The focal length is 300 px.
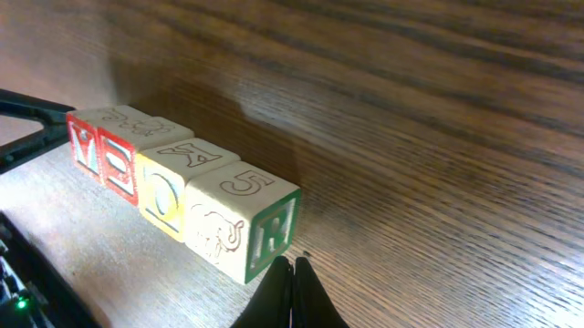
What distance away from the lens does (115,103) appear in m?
0.18

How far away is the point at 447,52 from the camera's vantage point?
0.08m

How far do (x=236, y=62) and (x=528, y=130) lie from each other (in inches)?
3.79

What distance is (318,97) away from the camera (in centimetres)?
10.1

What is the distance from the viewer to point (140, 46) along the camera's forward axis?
14.8 centimetres

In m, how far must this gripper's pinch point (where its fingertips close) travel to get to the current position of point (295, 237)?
0.03

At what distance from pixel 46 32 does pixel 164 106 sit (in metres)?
0.13

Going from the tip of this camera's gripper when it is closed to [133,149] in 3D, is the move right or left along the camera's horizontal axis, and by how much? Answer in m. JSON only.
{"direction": "left", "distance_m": 0.061}

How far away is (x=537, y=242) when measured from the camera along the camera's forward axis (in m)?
0.08

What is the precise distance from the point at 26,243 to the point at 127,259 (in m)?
0.29

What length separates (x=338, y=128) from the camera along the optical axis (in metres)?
0.10

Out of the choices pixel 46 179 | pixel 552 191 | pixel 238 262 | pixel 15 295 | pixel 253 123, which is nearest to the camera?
pixel 552 191

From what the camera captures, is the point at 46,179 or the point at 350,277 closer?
the point at 350,277

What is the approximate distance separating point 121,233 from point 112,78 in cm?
11.6

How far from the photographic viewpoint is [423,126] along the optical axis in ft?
0.28

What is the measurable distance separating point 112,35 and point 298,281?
0.16m

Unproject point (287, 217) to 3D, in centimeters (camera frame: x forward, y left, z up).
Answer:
(11.0, 0.1, -2.0)

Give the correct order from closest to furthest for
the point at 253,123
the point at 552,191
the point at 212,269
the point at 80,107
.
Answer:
the point at 552,191
the point at 253,123
the point at 212,269
the point at 80,107

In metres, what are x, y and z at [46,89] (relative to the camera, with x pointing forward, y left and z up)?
(0.227, 0.188, 0.057)

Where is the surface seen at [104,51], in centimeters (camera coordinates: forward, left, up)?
(16.8, 10.6, 6.4)

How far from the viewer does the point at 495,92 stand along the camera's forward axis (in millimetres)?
73

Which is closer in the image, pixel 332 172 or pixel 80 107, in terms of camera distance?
pixel 332 172

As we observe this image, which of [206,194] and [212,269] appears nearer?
[206,194]

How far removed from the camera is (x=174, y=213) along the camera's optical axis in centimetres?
11.2

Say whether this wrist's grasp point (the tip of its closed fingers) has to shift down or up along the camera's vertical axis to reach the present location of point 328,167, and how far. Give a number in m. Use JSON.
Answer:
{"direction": "up", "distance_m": 0.033}

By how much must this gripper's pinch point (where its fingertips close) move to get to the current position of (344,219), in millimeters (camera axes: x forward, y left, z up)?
(13, -20, 14)

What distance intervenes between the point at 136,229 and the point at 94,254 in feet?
0.33
